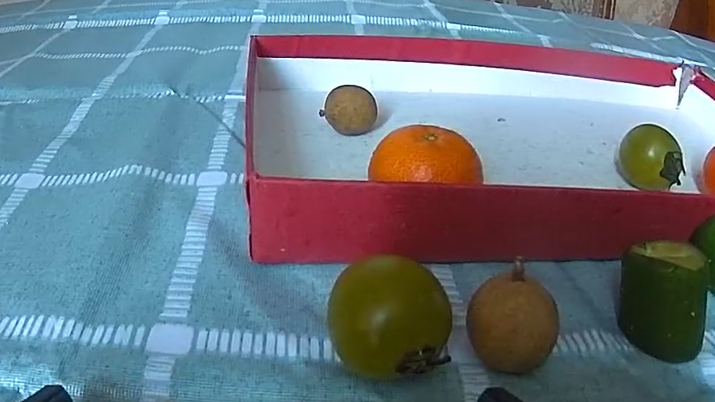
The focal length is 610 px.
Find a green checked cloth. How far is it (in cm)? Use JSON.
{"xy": [13, 208], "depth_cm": 25.0}
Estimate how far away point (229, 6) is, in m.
0.58
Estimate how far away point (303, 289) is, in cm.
20.3
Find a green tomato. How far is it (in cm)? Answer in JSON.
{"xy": [388, 311], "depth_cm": 15.3}
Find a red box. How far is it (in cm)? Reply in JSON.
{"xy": [546, 116], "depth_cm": 33.6}
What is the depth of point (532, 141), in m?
0.31
